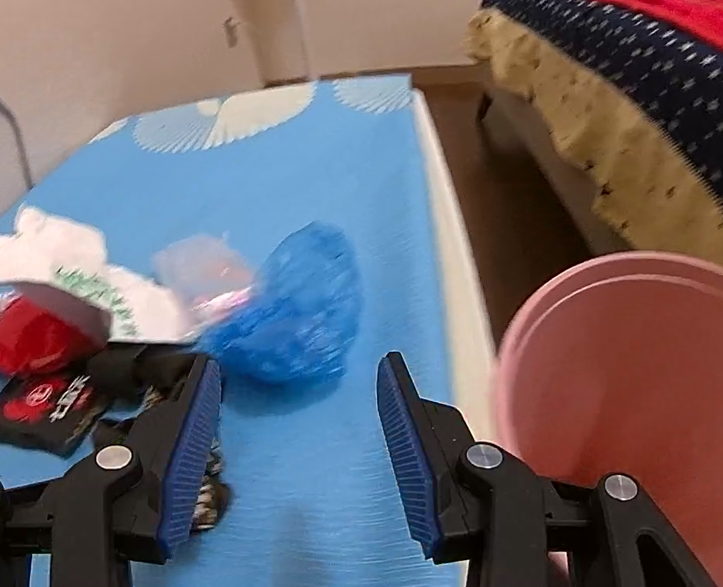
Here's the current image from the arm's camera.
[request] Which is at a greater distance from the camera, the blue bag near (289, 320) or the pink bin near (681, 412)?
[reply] It's the pink bin.
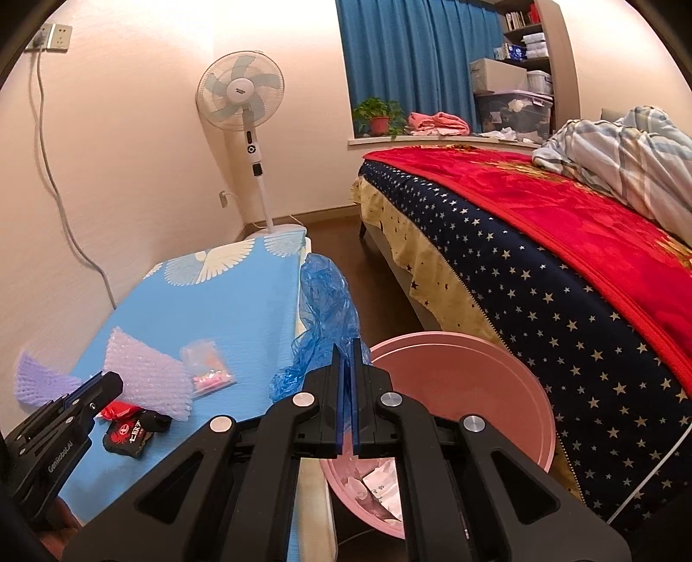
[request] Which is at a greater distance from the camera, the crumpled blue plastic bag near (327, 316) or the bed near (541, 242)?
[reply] It's the bed.
